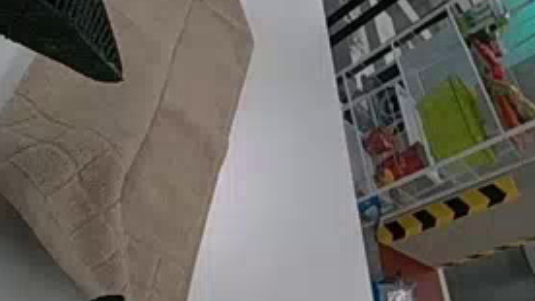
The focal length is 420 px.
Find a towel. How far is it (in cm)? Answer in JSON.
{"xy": [103, 154], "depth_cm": 32.1}
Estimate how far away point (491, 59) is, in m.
1.638
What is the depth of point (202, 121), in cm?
44.3
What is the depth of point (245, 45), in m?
0.552
